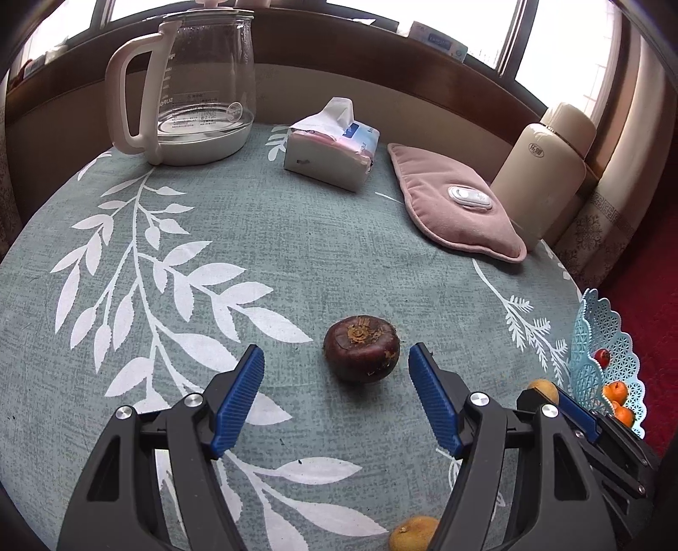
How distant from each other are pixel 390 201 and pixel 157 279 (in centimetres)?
24.5

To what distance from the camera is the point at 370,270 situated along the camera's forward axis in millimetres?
200

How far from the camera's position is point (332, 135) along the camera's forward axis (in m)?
0.248

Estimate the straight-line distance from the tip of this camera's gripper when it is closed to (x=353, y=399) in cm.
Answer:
3.3

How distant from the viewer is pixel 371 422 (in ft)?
0.417

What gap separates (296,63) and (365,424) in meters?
0.505

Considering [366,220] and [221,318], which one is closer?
[221,318]

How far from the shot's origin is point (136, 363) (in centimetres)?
10.7

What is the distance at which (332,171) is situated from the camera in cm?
26.2

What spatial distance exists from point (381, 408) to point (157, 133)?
33.0 cm

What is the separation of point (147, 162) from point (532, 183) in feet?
1.662

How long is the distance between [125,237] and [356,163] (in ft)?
0.748

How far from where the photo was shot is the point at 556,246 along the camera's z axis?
74.0cm

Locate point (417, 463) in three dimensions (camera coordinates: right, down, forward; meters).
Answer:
(0.045, 0.103, 0.115)

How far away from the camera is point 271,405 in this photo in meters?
0.120

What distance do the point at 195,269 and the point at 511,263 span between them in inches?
13.10

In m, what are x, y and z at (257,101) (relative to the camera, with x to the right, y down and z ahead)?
(-0.141, -0.320, 0.374)

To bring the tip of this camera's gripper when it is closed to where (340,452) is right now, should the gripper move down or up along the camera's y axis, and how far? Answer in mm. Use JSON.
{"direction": "down", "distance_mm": 53}

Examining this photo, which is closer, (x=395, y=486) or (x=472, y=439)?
(x=472, y=439)

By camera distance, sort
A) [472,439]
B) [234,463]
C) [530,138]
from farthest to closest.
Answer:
[530,138]
[234,463]
[472,439]

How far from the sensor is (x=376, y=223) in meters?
0.237

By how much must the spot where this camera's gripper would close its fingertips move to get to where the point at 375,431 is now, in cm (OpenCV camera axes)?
(2.2, 4.8, -0.6)

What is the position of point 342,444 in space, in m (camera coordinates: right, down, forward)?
(0.003, 0.085, 0.116)

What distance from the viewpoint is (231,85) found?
0.221 m

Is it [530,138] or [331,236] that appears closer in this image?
[331,236]

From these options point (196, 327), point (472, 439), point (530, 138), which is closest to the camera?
point (472, 439)

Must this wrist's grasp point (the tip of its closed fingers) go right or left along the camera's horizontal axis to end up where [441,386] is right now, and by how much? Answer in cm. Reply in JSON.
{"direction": "right", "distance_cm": 3.8}
